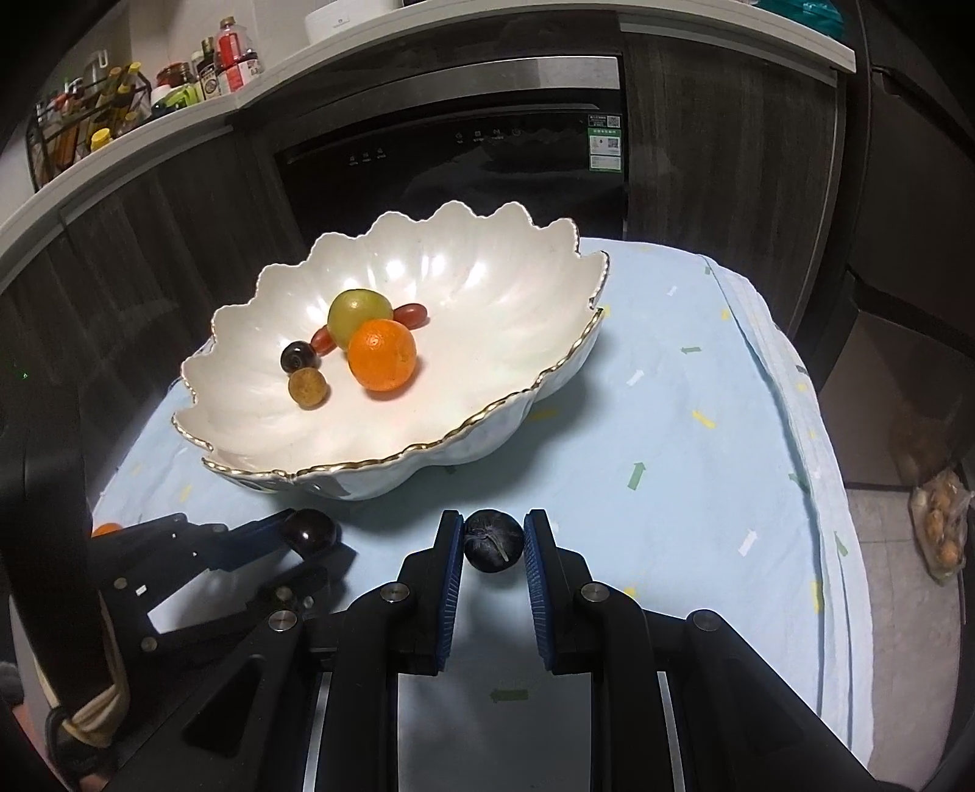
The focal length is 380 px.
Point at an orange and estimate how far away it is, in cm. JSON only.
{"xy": [381, 353], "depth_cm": 20.0}
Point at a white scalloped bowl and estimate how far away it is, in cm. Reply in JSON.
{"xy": [509, 292], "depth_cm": 26.3}
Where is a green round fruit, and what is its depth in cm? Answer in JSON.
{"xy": [353, 306], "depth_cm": 22.4}
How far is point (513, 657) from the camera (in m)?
0.124
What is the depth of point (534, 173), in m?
0.436
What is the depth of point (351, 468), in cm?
11.6
